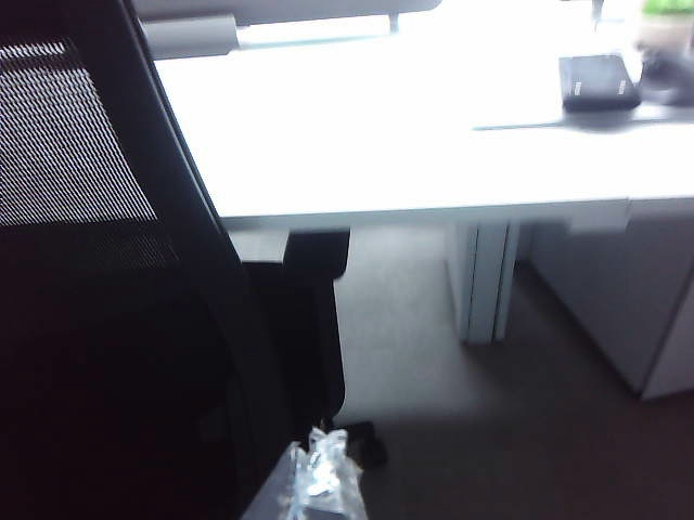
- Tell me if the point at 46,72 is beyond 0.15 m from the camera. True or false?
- True
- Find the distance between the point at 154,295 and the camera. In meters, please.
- It's roughly 0.443 m from the lens.
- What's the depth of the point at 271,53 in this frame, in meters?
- I'd say 0.950 m.
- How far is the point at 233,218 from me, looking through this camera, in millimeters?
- 491 mm or so.
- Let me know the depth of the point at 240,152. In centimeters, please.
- Roughly 60.4 cm from the viewpoint.
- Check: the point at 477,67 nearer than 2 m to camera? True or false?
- True
